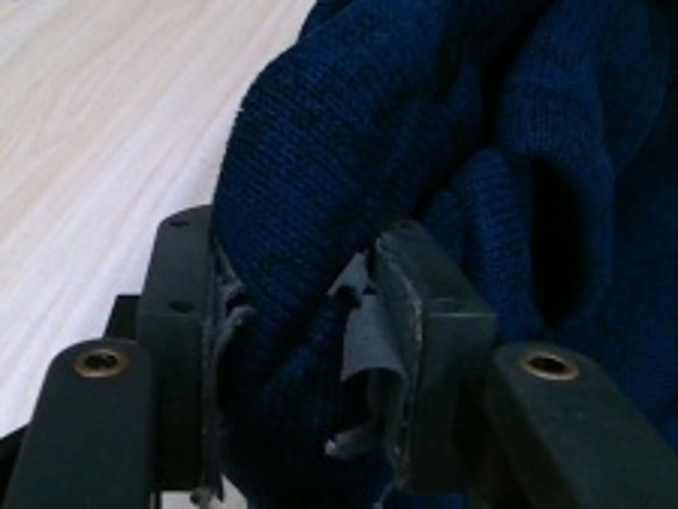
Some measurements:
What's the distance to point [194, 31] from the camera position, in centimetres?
Approx. 32.5 cm

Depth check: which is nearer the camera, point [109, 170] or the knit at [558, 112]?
The knit at [558, 112]

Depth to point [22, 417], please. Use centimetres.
Approx. 23.2 cm

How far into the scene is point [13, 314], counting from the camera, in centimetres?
Approx. 24.9 cm

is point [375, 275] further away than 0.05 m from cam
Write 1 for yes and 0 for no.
1

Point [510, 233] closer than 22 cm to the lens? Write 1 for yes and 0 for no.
1

